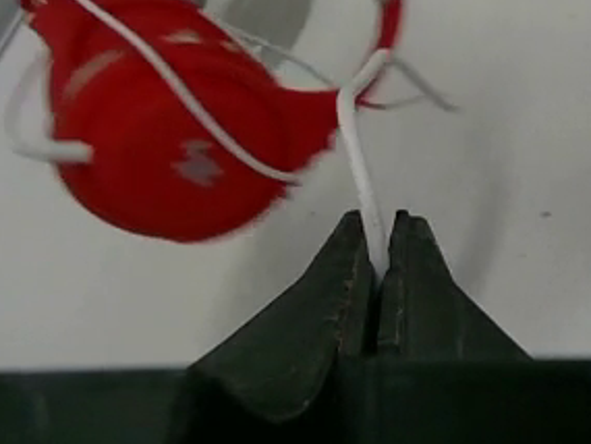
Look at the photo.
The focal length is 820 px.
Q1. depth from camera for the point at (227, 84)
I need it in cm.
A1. 30.0

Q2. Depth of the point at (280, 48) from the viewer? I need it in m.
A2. 0.578

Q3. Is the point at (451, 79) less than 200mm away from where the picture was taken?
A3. no

